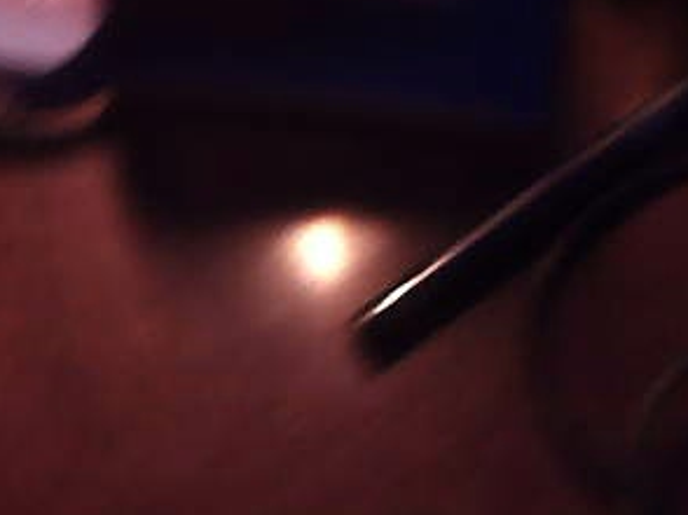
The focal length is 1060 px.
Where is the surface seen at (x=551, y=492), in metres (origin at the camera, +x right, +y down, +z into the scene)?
(0.042, 0.048, 0.216)

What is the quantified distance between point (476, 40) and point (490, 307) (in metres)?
0.08

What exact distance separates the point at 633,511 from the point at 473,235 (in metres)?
0.07

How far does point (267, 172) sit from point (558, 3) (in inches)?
3.57

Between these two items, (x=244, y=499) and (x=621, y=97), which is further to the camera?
(x=621, y=97)

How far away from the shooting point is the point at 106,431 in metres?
0.23

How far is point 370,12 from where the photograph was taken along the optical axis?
27.4 centimetres

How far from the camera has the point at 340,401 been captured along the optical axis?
22.9 cm

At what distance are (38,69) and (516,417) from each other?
5.86 inches

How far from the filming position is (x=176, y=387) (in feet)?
0.76

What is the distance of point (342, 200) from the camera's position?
25.6cm

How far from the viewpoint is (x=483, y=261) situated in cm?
24.1

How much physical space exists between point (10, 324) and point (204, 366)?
0.149 ft

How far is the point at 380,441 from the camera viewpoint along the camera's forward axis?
0.22 metres

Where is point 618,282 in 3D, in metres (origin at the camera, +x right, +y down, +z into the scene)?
(0.063, 0.006, 0.242)

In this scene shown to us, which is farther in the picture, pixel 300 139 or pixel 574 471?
pixel 300 139

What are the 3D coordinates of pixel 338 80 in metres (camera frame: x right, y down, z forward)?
(-0.001, -0.045, 0.271)

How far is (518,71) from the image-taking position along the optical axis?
270 mm

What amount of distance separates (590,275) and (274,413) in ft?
0.26

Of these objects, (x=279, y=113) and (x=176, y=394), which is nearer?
(x=176, y=394)

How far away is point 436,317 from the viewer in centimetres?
23.7
